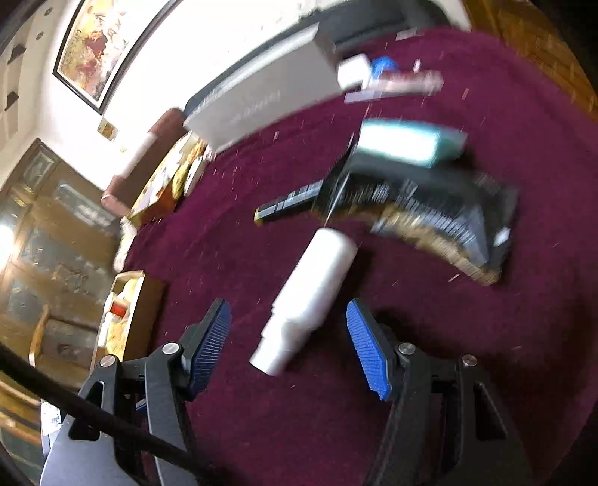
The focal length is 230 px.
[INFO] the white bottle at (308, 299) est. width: 1.3 inches
